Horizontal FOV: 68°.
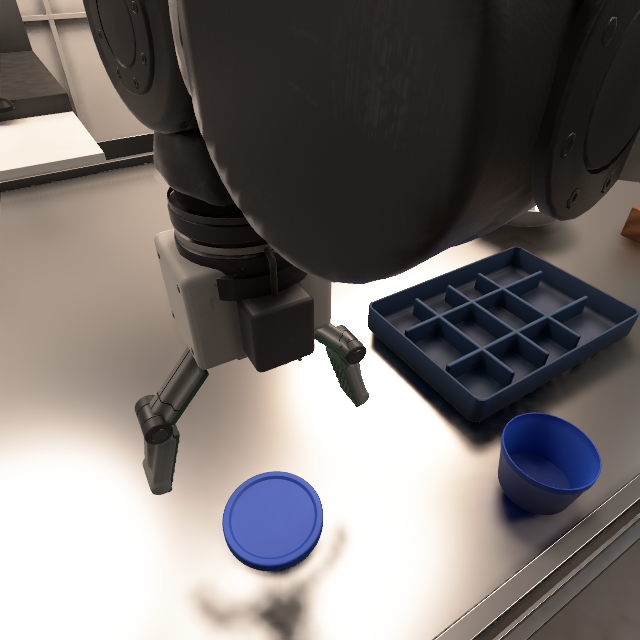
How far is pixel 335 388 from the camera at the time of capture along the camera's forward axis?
49.9 cm

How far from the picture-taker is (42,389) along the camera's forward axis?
49.8 cm

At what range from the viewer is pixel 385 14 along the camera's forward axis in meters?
0.072

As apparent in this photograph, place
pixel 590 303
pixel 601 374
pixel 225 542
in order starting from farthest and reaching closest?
pixel 590 303
pixel 601 374
pixel 225 542

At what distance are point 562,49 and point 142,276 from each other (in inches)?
25.85

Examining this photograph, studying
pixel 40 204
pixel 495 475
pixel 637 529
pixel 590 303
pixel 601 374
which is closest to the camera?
pixel 495 475

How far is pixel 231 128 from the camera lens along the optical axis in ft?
0.386

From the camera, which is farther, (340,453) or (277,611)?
(340,453)

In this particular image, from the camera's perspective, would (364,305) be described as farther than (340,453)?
Yes

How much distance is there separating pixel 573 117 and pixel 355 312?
52.1cm

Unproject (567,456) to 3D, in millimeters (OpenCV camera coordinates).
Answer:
(213, 118, 411)

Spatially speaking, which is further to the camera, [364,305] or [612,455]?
[364,305]

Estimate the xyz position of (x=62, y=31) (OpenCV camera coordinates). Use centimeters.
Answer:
(-132.4, -148.3, 245.1)

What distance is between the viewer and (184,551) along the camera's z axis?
366mm

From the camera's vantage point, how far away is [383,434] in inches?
17.82

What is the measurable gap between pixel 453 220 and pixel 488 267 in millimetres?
606

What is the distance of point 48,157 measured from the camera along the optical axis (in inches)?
48.93

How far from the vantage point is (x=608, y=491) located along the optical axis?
0.406 meters

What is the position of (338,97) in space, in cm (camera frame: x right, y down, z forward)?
(0.3, -4.0, 8.6)

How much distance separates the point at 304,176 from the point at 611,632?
1440 millimetres

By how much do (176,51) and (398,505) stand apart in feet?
1.190

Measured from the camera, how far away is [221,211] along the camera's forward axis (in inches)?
7.81

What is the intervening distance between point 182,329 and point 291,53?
0.180 metres
